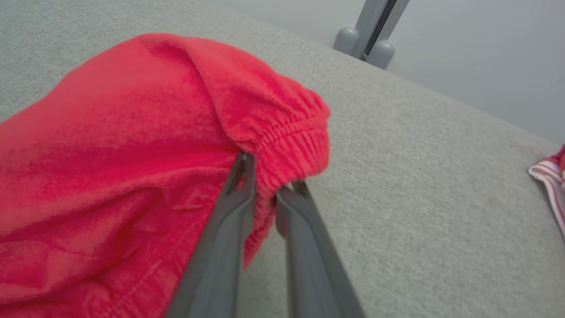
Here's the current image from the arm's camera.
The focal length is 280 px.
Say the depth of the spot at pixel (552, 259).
16.8 centimetres.
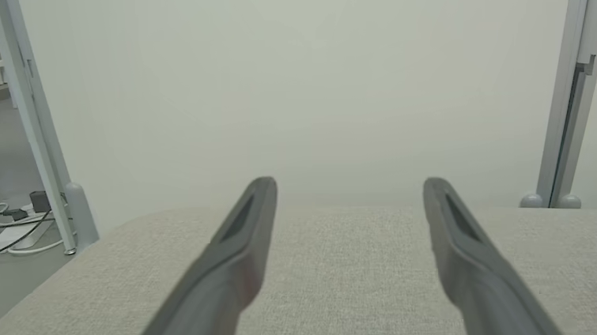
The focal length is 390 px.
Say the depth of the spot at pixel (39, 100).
86.9 centimetres.
